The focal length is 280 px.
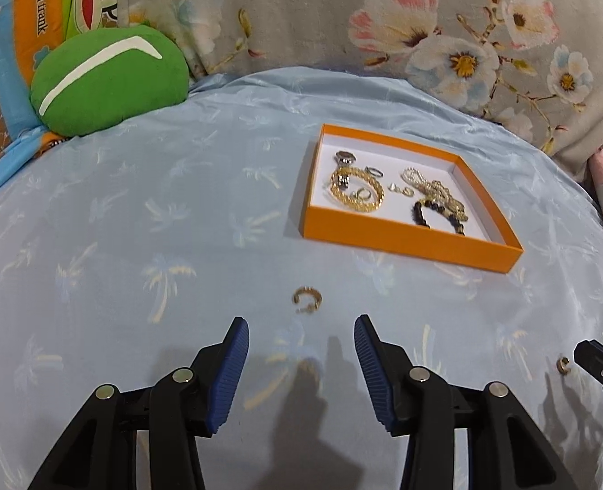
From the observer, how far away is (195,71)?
20.84 inches

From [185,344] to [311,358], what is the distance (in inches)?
2.88

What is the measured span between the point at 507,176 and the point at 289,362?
49.2 cm

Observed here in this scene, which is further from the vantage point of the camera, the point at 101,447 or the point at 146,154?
the point at 146,154

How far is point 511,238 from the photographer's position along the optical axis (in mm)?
218

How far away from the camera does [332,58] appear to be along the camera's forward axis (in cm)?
49.5

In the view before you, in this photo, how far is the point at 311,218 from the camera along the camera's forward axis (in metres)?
0.206

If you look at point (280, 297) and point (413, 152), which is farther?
point (413, 152)

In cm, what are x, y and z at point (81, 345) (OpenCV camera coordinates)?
(-14.1, 6.4, 12.6)

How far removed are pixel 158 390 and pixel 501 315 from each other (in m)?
0.237

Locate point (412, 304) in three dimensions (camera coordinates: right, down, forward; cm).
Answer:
(7.9, 4.2, 18.3)

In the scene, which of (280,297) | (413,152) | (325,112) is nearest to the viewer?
(280,297)

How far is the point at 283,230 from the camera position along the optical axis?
0.225 metres

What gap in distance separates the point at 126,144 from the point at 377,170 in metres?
0.355

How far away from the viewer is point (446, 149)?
42.4 cm

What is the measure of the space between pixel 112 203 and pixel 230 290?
17.2 cm

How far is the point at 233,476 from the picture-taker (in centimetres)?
9.4

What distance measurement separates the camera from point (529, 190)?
376 millimetres

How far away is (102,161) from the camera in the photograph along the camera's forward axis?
295 millimetres

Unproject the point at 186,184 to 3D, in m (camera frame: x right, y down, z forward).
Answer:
(-0.118, -0.063, 0.263)

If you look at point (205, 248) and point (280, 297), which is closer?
point (280, 297)

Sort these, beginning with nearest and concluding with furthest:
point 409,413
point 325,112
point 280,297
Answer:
point 409,413 → point 280,297 → point 325,112

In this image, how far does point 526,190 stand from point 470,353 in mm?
397
